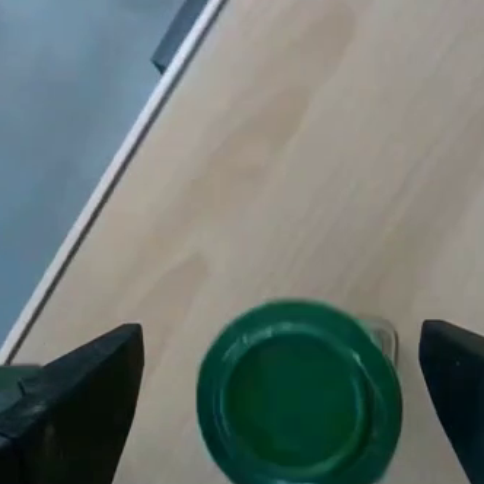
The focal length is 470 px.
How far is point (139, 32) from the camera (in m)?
1.344
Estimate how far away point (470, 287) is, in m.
0.190
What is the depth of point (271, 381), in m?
0.100
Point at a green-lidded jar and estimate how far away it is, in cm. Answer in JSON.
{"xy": [299, 401], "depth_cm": 9.7}
